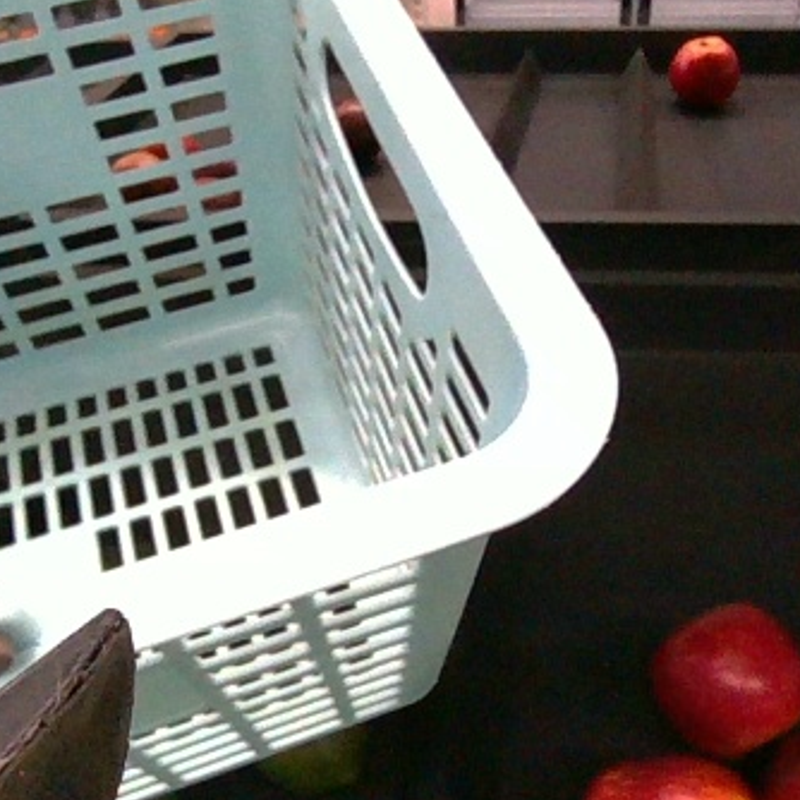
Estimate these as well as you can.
Right now, the basket at (53, 379) is 37.5 centimetres from the gripper tips.
